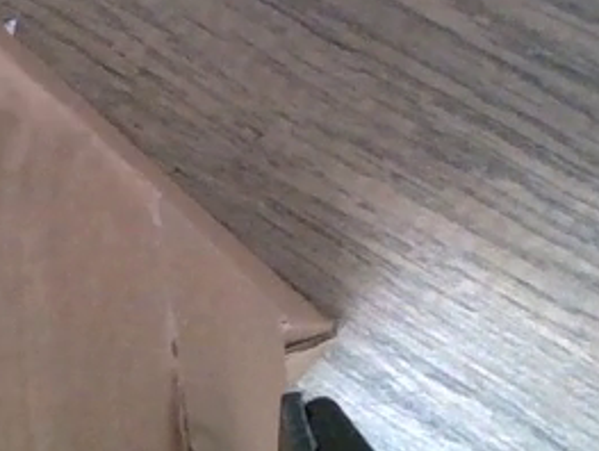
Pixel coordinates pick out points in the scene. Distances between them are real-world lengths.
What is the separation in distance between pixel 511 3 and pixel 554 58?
1.6 cm

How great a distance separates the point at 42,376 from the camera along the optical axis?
0.198ft

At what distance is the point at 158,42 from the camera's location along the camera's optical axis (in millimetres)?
228

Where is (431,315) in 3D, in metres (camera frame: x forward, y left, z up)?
(0.209, -0.029, -0.020)

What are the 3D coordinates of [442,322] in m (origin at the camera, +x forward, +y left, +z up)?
(0.208, -0.032, -0.021)

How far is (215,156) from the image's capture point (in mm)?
223

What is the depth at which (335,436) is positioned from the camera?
85 mm

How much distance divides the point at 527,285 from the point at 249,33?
0.292ft

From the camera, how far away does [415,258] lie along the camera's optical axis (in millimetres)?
210

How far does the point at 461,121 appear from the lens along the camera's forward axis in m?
0.207

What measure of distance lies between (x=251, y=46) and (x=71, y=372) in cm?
16.7

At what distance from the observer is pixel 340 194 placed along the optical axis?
214 millimetres

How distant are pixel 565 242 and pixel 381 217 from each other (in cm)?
4.1

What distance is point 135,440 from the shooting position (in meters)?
0.068

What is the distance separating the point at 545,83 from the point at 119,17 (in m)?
0.109

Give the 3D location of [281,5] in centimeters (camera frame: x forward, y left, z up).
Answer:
(21.8, 0.5, 5.5)

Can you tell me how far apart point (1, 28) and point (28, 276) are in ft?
0.652

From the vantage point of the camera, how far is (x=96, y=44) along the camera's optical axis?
23.2 centimetres
